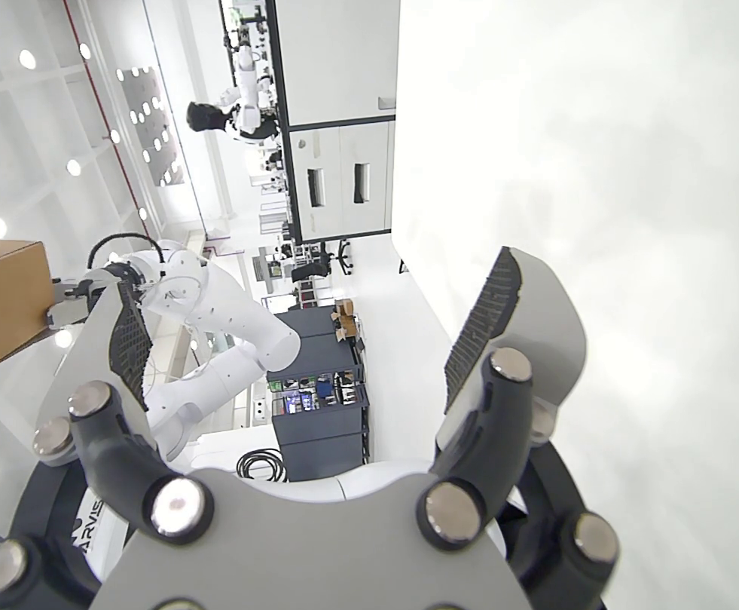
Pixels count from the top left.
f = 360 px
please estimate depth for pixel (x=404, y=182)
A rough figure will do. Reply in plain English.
The camera is separated from pixel (x=404, y=182) by 68 centimetres.
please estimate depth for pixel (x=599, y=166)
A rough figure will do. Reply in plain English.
The camera is separated from pixel (x=599, y=166) by 27 centimetres.
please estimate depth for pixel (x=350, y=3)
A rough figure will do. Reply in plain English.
The camera is separated from pixel (x=350, y=3) by 70 centimetres.
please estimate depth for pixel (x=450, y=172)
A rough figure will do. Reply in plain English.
The camera is separated from pixel (x=450, y=172) by 50 centimetres.
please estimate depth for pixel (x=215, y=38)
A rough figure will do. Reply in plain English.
The camera is separated from pixel (x=215, y=38) by 464 centimetres.
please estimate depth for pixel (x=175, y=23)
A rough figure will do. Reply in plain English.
The camera is separated from pixel (x=175, y=23) by 444 centimetres.
